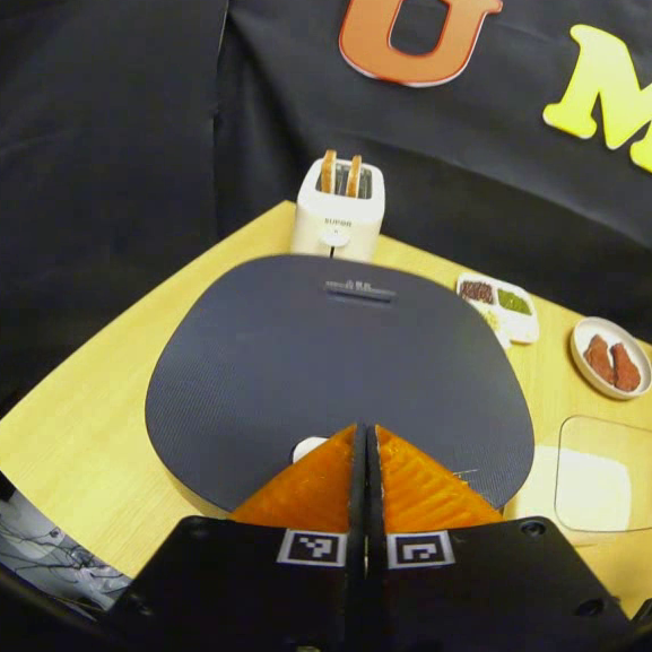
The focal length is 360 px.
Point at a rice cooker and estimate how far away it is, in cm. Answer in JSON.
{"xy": [335, 371], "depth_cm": 21.6}
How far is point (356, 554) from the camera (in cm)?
6.1
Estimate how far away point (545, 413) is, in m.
0.406
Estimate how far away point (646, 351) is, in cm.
55.6
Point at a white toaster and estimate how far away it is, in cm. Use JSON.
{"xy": [338, 203], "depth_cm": 42.6}
